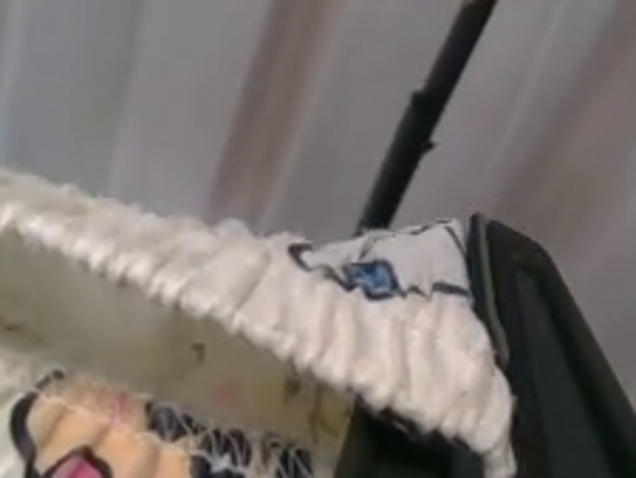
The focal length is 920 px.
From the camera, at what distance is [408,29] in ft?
3.37

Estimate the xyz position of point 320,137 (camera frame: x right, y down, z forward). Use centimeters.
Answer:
(0.7, -12.6, 114.0)

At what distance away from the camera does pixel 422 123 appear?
2.164 ft

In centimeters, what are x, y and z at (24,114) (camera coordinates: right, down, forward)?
(-39.5, -16.8, 127.7)

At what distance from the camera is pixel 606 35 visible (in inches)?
37.43

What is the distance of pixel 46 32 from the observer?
1.20 m

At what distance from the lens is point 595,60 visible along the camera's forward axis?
97.1 centimetres

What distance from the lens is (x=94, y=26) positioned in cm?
117.2

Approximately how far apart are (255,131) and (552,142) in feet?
1.24

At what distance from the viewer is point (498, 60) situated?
996mm

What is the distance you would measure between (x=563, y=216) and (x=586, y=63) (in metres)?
0.20

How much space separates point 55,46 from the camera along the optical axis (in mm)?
1205

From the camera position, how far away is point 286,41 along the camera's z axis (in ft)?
3.61

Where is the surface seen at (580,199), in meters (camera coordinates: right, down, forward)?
(0.313, -0.047, 1.064)
